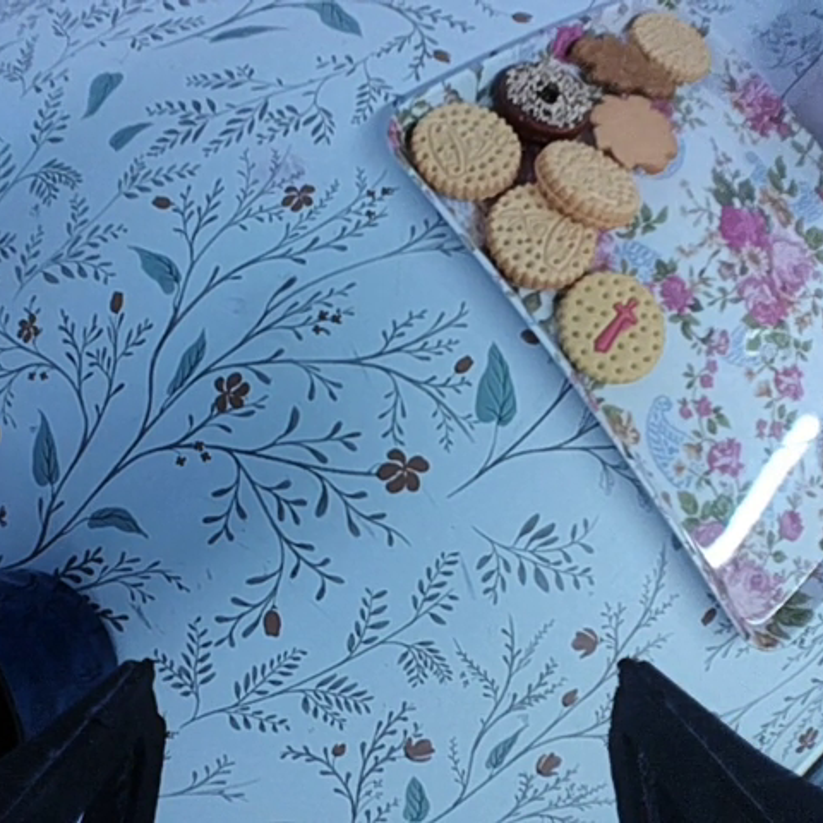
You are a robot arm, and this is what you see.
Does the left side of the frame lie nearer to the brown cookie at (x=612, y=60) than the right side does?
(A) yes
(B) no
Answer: (B)
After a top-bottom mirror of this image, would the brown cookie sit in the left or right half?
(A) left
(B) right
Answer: (B)
